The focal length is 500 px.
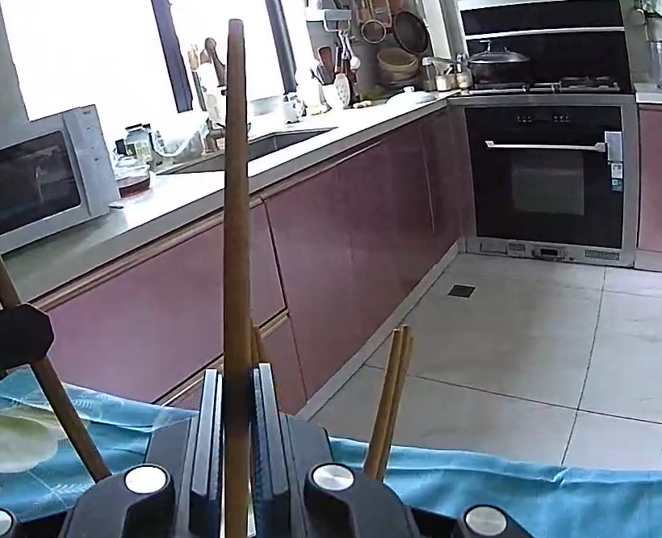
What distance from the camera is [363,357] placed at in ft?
5.808

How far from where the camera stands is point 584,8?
80.16 inches

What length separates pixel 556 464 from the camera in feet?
3.972

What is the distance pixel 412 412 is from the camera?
153.3 cm

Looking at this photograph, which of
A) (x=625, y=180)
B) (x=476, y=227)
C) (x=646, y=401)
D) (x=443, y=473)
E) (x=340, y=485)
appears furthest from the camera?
(x=476, y=227)

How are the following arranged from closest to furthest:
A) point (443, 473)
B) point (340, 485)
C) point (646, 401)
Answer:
1. point (340, 485)
2. point (443, 473)
3. point (646, 401)

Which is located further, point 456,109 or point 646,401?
point 456,109

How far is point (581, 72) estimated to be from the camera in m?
2.146

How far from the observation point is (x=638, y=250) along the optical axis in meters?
2.011

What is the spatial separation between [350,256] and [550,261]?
1.237 meters

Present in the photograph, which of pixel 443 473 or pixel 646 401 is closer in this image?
pixel 443 473

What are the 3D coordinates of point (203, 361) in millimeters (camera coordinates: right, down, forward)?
(-289, 213, 1094)

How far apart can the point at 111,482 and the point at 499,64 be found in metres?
2.530

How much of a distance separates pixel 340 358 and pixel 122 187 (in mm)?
877

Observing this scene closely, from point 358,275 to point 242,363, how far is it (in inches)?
61.17

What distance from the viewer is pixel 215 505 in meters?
0.076

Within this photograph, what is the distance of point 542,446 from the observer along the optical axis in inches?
50.57

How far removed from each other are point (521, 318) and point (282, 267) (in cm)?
110.5

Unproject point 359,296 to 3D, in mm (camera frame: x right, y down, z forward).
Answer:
(99, 94, 1690)

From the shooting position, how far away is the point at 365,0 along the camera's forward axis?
2.531 meters

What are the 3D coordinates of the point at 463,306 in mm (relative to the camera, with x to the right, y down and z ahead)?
(573, 159, 2071)

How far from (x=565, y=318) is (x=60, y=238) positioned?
1.798 m
